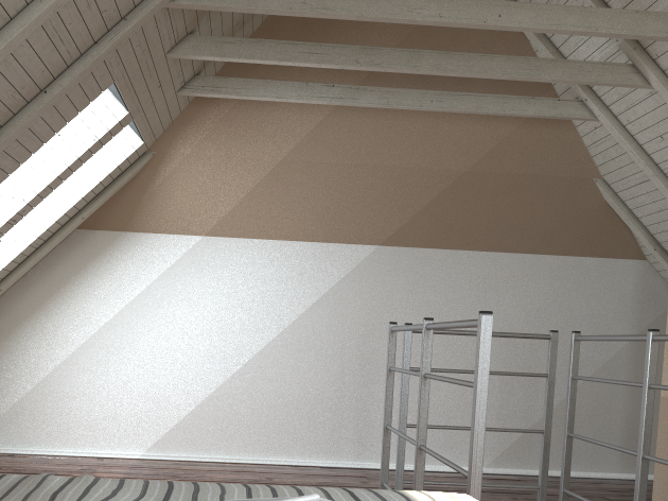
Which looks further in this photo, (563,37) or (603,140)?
(603,140)

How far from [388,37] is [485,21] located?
1.38 metres

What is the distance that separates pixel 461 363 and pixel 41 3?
3435 mm

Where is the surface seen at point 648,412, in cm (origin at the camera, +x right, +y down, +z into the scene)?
(111, 57, 330)

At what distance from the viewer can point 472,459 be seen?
2454 millimetres

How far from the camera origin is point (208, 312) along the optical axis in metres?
5.37

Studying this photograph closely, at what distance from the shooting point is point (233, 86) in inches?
184

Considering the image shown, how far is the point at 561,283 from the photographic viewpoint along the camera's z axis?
18.3 ft

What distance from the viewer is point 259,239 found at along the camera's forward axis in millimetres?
5436

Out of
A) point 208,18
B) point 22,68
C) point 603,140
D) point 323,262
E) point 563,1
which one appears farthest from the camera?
point 323,262

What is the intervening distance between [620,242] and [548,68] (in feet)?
5.67

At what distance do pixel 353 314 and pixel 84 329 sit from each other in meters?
1.55

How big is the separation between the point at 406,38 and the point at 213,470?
2.42m

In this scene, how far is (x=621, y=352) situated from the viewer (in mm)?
5581

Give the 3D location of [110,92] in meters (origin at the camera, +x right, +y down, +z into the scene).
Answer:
(-1.00, -0.69, 4.31)

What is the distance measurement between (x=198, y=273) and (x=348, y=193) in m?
0.96

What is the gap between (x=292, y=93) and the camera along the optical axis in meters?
4.69

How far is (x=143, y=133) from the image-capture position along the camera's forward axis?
188 inches

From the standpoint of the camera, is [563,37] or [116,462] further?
[116,462]

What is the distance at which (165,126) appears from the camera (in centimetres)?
502

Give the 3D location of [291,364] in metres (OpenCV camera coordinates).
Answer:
(-0.25, 0.66, 5.39)

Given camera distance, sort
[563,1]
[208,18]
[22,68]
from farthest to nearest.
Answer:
[563,1] → [208,18] → [22,68]

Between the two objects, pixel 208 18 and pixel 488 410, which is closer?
pixel 208 18
